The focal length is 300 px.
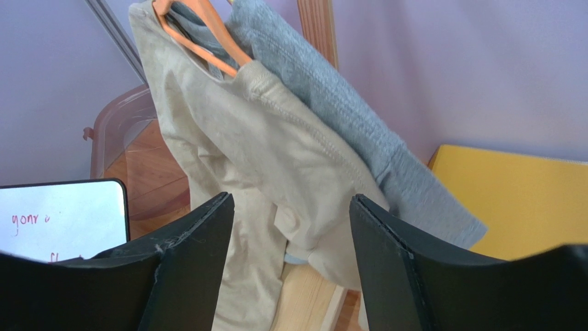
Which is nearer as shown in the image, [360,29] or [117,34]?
[360,29]

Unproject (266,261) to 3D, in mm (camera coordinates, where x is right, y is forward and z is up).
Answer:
(-41, 509, -167)

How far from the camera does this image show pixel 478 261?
0.212 ft

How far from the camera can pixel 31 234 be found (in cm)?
54.4

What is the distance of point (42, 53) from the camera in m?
0.676

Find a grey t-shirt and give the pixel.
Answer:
[331, 117]

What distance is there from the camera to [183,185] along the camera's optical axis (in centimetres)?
73.3

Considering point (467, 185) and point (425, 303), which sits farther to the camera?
point (467, 185)

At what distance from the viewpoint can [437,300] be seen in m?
0.059

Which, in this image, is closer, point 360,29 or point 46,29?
point 360,29

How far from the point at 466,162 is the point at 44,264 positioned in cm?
61.3

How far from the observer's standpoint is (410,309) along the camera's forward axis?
0.232 ft

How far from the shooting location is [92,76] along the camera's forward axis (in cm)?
77.8

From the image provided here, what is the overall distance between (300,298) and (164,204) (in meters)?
0.341

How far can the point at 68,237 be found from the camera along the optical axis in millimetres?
532

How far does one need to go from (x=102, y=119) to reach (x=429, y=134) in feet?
2.648

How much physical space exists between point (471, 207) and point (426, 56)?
0.261 meters

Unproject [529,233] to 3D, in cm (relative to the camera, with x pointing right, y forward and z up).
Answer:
(35.9, 43.9, -10.3)
